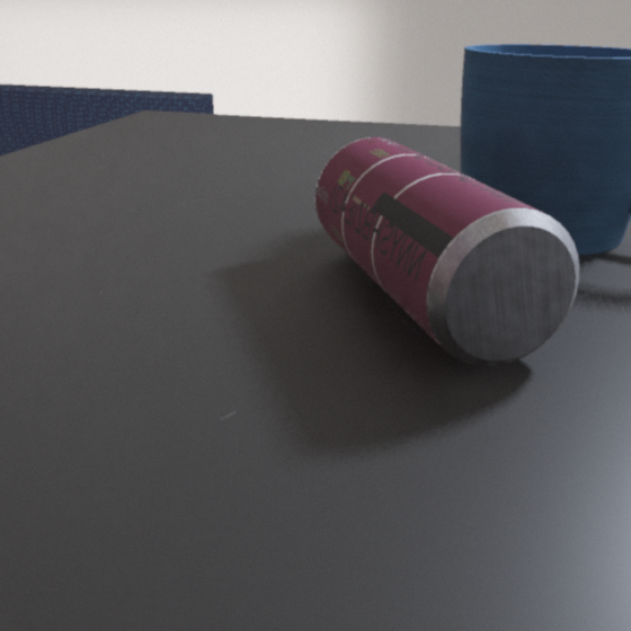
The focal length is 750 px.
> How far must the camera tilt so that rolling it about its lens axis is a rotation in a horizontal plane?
~67°.
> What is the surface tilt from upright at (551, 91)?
~2°.
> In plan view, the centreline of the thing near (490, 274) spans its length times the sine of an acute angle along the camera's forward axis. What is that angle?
~74°.
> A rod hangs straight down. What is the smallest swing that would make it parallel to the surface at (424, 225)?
~40°.
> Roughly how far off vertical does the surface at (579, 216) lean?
~8°.
